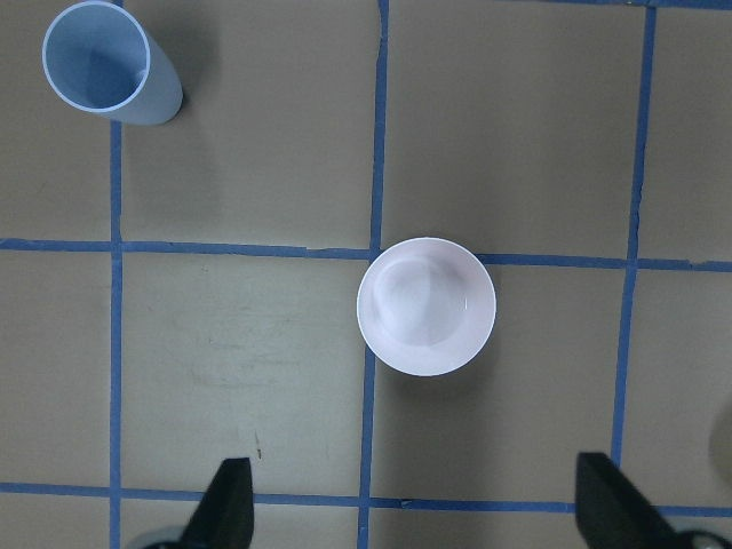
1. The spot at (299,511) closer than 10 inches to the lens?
No.
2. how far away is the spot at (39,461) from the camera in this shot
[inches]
19.9 inches.
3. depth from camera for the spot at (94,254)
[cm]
49.0 centimetres.
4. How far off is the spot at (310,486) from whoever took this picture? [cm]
50.9 centimetres.
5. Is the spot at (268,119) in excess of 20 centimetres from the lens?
Yes.
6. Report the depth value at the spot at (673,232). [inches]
19.4 inches.
